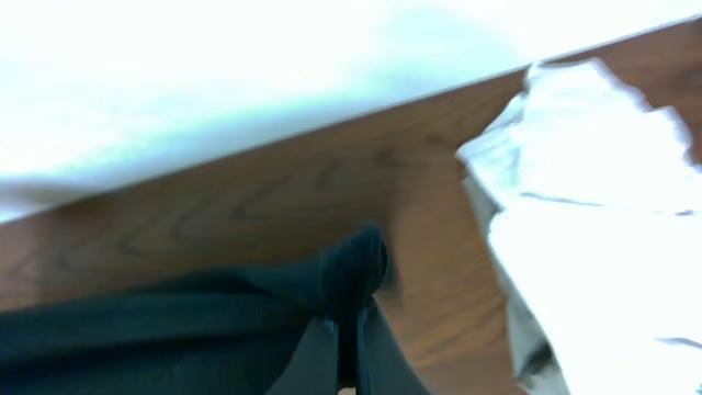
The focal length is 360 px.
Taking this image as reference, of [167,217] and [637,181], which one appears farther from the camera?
[167,217]

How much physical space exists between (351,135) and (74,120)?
1.160ft

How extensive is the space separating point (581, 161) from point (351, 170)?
275 millimetres

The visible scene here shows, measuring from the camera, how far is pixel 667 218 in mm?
344

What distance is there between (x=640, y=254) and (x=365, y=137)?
1.121 ft

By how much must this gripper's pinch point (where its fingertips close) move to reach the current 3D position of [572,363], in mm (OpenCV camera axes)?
(207, 120, 230)

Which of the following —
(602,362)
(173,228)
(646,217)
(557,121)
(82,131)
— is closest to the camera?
(602,362)

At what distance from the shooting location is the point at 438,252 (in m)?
0.43

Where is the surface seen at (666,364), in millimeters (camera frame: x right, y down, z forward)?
(282, 149, 313)

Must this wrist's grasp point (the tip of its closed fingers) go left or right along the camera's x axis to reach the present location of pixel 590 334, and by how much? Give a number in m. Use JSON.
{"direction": "right", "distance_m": 0.228}

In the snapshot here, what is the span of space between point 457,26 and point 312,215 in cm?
29.8

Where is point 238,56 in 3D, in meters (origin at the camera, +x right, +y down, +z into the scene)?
(-0.122, -0.155, 0.396)

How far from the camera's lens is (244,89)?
0.44 m

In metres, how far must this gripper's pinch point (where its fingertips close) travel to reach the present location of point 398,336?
0.34

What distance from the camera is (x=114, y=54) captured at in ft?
1.19

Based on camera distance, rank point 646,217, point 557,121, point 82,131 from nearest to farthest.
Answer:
point 646,217 → point 557,121 → point 82,131

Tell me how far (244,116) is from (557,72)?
1.358ft

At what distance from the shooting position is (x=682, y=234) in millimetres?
338

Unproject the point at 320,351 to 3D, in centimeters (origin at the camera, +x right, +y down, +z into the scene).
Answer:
(-0.5, 2.9, 6.7)

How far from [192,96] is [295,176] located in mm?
171

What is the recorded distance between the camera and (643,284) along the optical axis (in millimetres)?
335

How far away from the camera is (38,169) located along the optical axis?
50.5 cm

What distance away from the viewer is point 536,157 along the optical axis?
39.8 cm

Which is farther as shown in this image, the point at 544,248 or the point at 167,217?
the point at 167,217

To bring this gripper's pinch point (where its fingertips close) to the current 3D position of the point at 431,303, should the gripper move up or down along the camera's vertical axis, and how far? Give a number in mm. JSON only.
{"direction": "down", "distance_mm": 91}

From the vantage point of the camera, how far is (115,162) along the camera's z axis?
20.68 inches

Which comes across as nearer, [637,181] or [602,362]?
[602,362]
